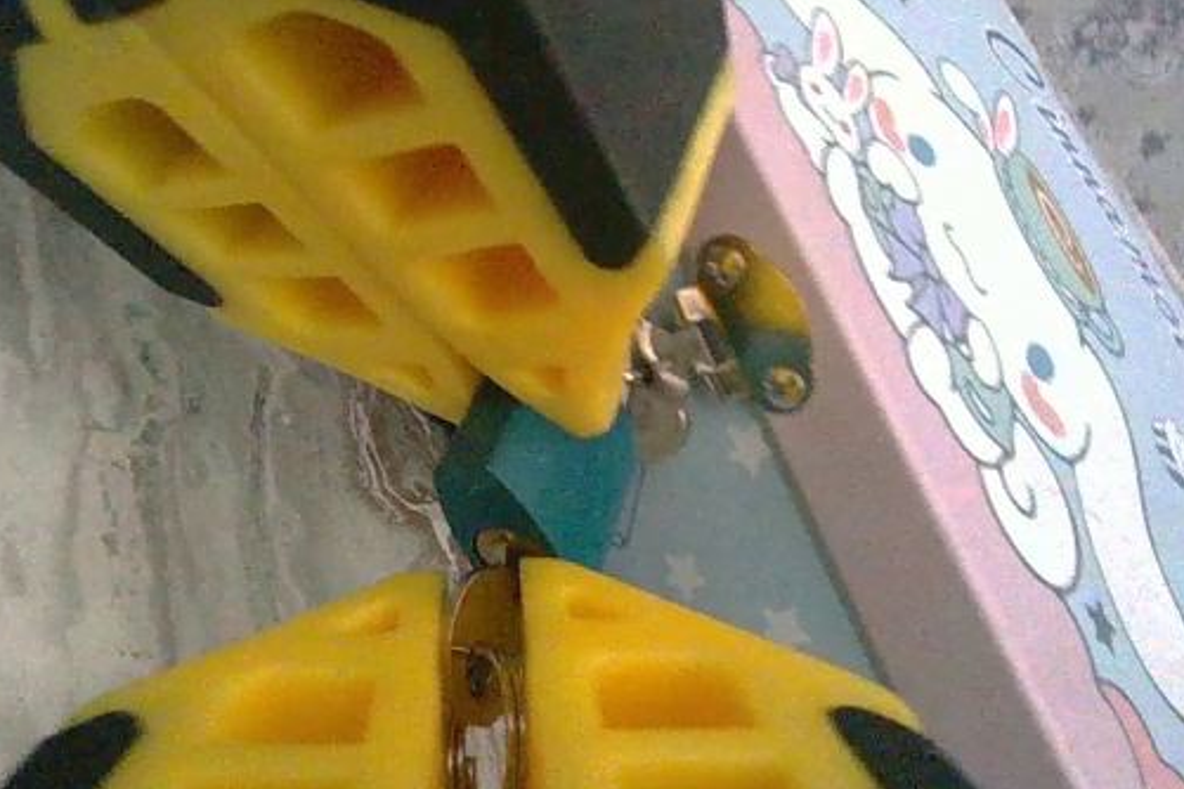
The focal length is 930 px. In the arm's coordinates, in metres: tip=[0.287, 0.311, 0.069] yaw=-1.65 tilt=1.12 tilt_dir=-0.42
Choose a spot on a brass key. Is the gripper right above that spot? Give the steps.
Brass key: pixel (478, 674)
Where the gripper would land: (483, 612)
Gap right in the picture: about -0.006 m
Gap up in the picture: about -0.008 m
Picture right, in the arm's axes = (cos(yaw), sin(yaw)) = (cos(-1.65), sin(-1.65)) = (-0.079, -0.997)
Picture up, in the arm's axes = (-sin(yaw), cos(yaw)) = (0.997, -0.079)
Move = gap right * picture right + gap up * picture up = -0.006 * (-0.079, -0.997) + (-0.008) * (0.997, -0.079) = (-0.008, 0.007) m
Target = tip + move = (0.287, 0.311) + (-0.008, 0.007) = (0.279, 0.318) m
Distance to move = sqrt((-0.008)^2 + 0.007^2) = 0.011 m
Lined up (within 0.02 m)? 0.011 < 0.02, so yes
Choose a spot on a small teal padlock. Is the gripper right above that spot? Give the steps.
Small teal padlock: pixel (549, 485)
Where the gripper would land: (483, 612)
Gap right in the picture: about 0.001 m
Gap up in the picture: about 0.010 m
Picture right, in the arm's axes = (cos(yaw), sin(yaw)) = (cos(-1.65), sin(-1.65)) = (-0.079, -0.997)
Picture up, in the arm's axes = (-sin(yaw), cos(yaw)) = (0.997, -0.079)
Move = gap right * picture right + gap up * picture up = 0.001 * (-0.079, -0.997) + 0.010 * (0.997, -0.079) = (0.010, -0.002) m
Target = tip + move = (0.287, 0.311) + (0.010, -0.002) = (0.297, 0.309) m
Distance to move = sqrt(0.010^2 + (-0.002)^2) = 0.010 m
Lined up (within 0.02 m)? 0.010 < 0.02, so yes
